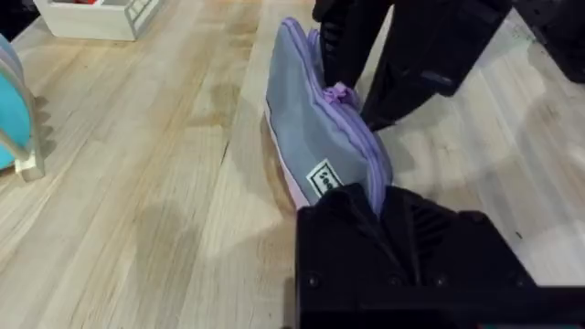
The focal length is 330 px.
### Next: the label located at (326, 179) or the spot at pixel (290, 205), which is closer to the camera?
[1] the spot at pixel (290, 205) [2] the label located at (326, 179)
[2] the label located at (326, 179)

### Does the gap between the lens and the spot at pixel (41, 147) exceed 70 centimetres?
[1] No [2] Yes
[1] No

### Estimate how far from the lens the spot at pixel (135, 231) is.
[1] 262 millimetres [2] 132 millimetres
[1] 262 millimetres

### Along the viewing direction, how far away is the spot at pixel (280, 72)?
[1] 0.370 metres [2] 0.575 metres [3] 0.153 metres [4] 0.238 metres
[4] 0.238 metres

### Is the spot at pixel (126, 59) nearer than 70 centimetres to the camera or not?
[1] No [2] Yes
[2] Yes

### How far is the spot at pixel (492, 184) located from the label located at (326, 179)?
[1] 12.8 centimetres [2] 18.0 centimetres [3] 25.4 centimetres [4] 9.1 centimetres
[2] 18.0 centimetres

